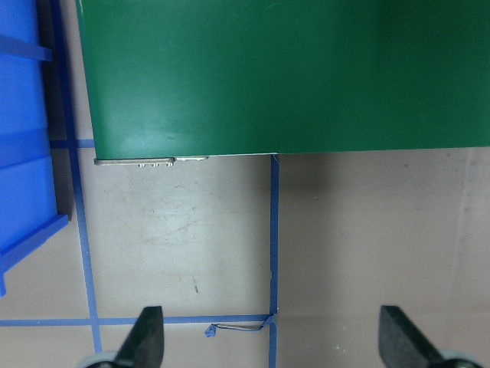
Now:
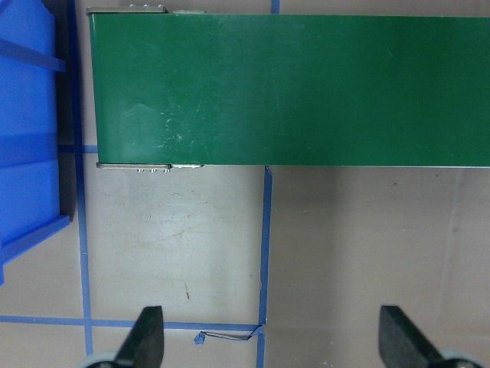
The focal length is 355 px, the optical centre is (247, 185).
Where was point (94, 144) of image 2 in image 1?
[89, 138]
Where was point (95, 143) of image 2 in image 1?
[90, 138]
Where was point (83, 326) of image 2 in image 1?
[90, 326]
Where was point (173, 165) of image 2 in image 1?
[176, 159]
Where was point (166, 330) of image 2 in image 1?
[176, 325]
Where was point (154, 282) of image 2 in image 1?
[161, 278]
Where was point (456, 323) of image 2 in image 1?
[468, 302]
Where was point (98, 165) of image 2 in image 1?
[96, 162]
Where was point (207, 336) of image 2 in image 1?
[218, 329]
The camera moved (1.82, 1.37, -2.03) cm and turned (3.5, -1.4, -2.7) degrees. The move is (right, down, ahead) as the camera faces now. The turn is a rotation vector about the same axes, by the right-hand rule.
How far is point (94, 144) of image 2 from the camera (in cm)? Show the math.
Same point in image 1: (89, 138)
Lens distortion: small
Without the rotation = (89, 138) rotated by (-3.5, 1.4, 2.7) degrees = (102, 153)
Disparity in y = 153 − 144 = 9 px, too small to triangulate
Depth by eye ≈ 44.6 cm
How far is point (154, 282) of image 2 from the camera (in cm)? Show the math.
Same point in image 1: (161, 278)
Lens distortion: small
Without the rotation = (161, 278) rotated by (-3.5, 1.4, 2.7) degrees = (164, 297)
Disparity in y = 297 − 282 = 15 px
Pixels from centre = 297 − 185 = 112 px
Depth = (focal length × move down − pixels from centre × move ahead) / disparity = (355 × 1.37 − 112 × (-2.03)) / 15 = (486.35 − (-227.36)) / 15 = 713.71 / 15 = 47.6 cm
